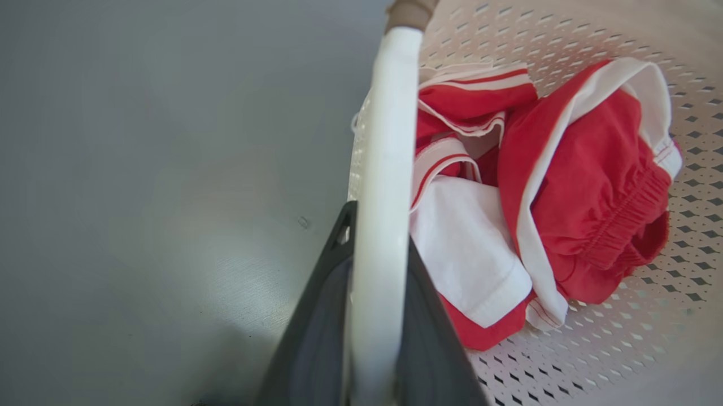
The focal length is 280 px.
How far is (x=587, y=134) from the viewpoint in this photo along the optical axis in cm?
14.8
